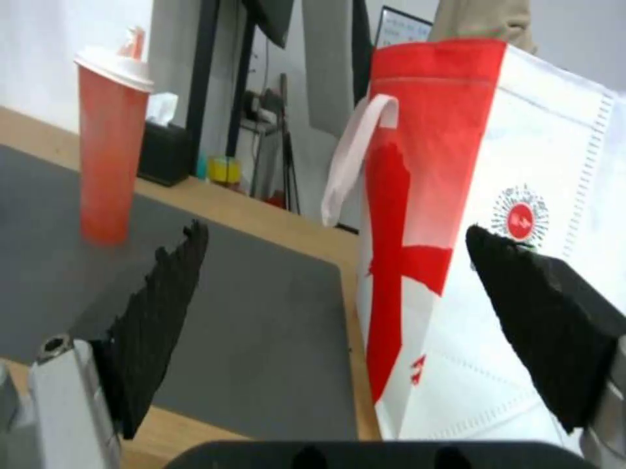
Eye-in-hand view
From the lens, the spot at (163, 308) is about 9.2 cm away.
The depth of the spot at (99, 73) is 36.4 cm.
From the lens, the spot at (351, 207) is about 290.6 cm away.
